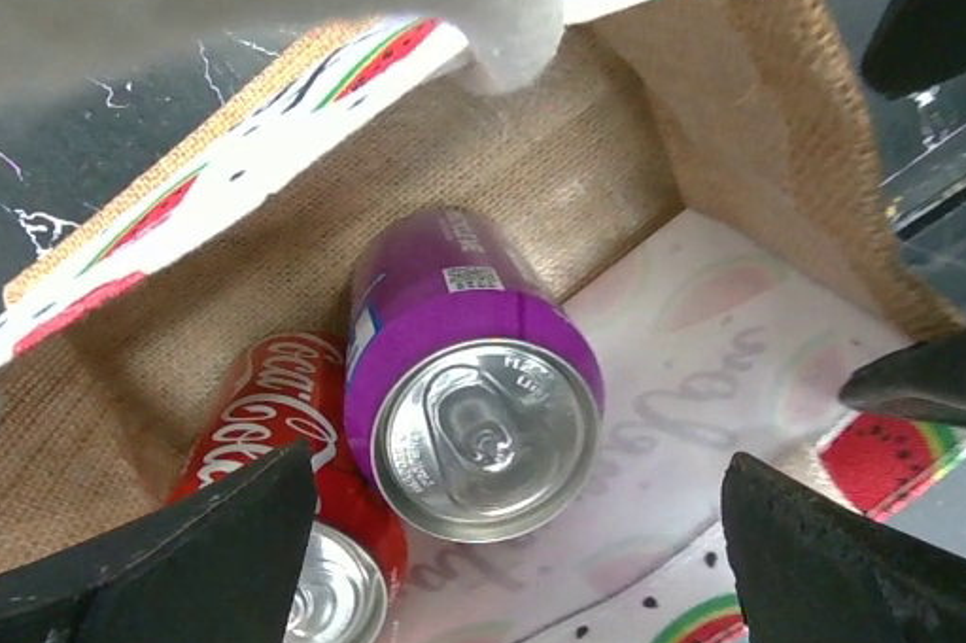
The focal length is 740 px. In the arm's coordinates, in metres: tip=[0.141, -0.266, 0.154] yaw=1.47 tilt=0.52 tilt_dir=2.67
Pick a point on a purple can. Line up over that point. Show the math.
Purple can: pixel (475, 384)
Where the gripper would land: (496, 417)
Offset right in the image ~ -0.004 m
Offset up in the image ~ 0.009 m
Image right, in the arm's axes = (cos(yaw), sin(yaw)) = (cos(1.47), sin(1.47)) = (0.101, 0.995)
Image up, in the arm's axes = (-sin(yaw), cos(yaw)) = (-0.995, 0.101)
Move = offset right * image right + offset up * image up = -0.004 * (0.101, 0.995) + 0.009 * (-0.995, 0.101) = (-0.009, -0.003) m
New position = tip + move = (0.141, -0.266) + (-0.009, -0.003) = (0.132, -0.269) m
Length of the move = sqrt((-0.009)**2 + (-0.003)**2) = 0.009 m
Already lined up (within 0.02 m)? 0.009 < 0.02, so yes
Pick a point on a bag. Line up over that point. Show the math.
Bag: pixel (764, 157)
Where the gripper would land: (496, 417)
Offset right in the image ~ 0.071 m
Offset up in the image ~ 0.054 m
Image right, in the arm's axes = (cos(yaw), sin(yaw)) = (cos(1.47), sin(1.47)) = (0.101, 0.995)
Image up, in the arm's axes = (-sin(yaw), cos(yaw)) = (-0.995, 0.101)
Move = offset right * image right + offset up * image up = 0.071 * (0.101, 0.995) + 0.054 * (-0.995, 0.101) = (-0.047, 0.076) m
New position = tip + move = (0.141, -0.266) + (-0.047, 0.076) = (0.094, -0.190) m
Length of the move = sqrt((-0.047)**2 + 0.076**2) = 0.089 m
Already lined up (within 0.02 m)? 0.089 >= 0.02, so no
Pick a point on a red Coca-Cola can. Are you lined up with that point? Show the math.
Red Coca-Cola can: pixel (360, 509)
Where the gripper would land: (496, 417)
Offset right in the image ~ -0.033 m
Offset up in the image ~ -0.025 m
Image right, in the arm's axes = (cos(yaw), sin(yaw)) = (cos(1.47), sin(1.47)) = (0.101, 0.995)
Image up, in the arm's axes = (-sin(yaw), cos(yaw)) = (-0.995, 0.101)
Move = offset right * image right + offset up * image up = -0.033 * (0.101, 0.995) + (-0.025) * (-0.995, 0.101) = (0.022, -0.035) m
New position = tip + move = (0.141, -0.266) + (0.022, -0.035) = (0.163, -0.301) m
Length of the move = sqrt(0.022**2 + (-0.035)**2) = 0.041 m
Lined up (within 0.02 m)? 0.041 >= 0.02, so no
